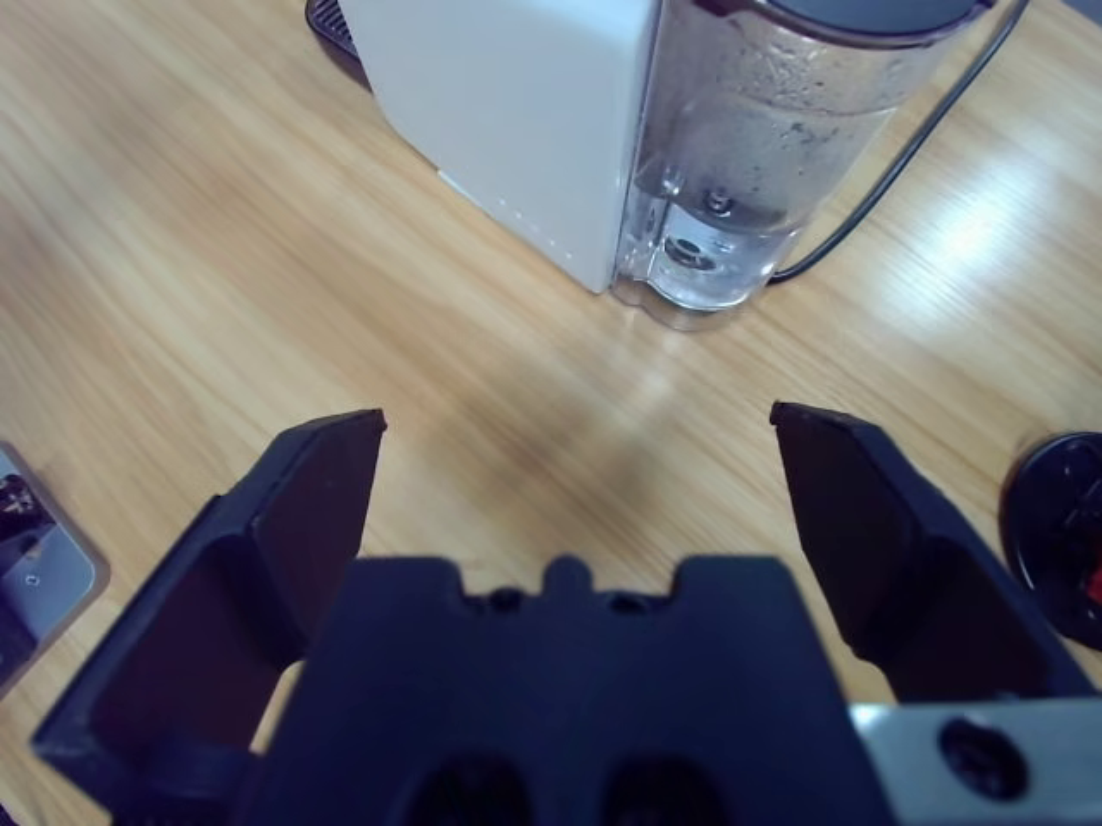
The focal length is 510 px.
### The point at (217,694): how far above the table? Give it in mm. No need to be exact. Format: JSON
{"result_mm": 179}

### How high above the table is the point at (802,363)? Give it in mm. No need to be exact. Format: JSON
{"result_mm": 0}

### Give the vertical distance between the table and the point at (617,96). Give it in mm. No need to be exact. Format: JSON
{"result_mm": 123}

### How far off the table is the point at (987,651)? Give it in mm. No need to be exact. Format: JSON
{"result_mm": 187}

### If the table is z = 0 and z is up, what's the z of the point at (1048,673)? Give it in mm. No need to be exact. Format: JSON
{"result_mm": 196}

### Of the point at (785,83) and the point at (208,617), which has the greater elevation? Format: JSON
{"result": "point at (208,617)"}

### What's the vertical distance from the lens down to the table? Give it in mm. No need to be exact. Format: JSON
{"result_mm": 256}

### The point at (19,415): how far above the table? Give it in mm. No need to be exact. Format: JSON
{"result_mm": 0}

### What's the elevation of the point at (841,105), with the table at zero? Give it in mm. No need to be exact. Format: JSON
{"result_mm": 146}

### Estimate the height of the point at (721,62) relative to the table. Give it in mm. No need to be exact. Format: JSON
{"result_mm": 147}

